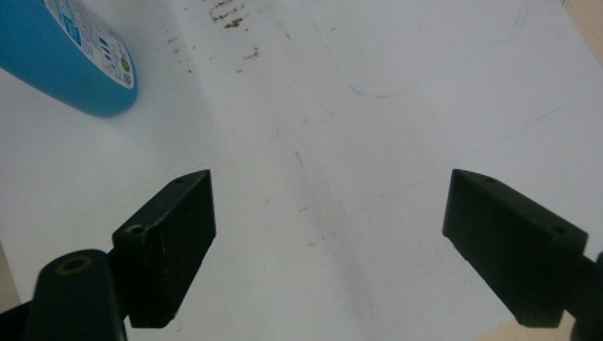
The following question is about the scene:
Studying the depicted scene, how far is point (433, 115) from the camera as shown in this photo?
253 millimetres

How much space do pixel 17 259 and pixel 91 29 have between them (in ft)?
0.607

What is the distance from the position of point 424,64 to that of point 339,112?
8.4cm

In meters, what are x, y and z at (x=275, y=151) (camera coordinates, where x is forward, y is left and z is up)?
(0.249, 0.021, 0.015)

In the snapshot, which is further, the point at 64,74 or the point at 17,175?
the point at 17,175

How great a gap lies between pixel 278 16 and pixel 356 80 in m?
0.087

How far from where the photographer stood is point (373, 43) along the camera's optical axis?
0.855ft

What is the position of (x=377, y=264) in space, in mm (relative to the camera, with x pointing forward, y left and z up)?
(237, -59, -73)

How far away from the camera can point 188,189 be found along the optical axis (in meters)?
0.083

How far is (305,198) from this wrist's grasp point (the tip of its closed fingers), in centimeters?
13.2

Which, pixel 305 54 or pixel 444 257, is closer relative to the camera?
pixel 444 257

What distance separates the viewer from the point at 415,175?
246 millimetres

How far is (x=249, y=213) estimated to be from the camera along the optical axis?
242mm

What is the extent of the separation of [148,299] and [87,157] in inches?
9.08

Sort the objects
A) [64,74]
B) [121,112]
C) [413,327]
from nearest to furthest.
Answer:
[64,74], [413,327], [121,112]

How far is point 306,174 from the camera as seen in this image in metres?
0.246

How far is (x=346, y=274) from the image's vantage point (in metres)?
0.236

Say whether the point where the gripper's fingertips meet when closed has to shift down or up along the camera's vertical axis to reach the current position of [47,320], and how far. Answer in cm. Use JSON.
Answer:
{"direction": "down", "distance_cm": 1.7}

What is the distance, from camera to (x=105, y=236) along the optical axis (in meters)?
0.240

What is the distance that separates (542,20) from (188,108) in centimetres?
31.0

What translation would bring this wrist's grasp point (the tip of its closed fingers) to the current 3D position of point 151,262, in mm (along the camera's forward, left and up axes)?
(-47, 41, -13)

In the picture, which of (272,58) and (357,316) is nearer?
(357,316)

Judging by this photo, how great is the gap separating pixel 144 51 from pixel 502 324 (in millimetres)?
359

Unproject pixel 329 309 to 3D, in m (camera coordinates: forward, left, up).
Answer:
(0.233, -0.021, -0.105)

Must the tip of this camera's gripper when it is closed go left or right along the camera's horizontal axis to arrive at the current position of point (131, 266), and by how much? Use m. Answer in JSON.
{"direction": "left", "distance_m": 0.045}

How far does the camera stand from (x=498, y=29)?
0.262 metres

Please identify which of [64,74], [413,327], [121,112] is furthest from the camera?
[121,112]
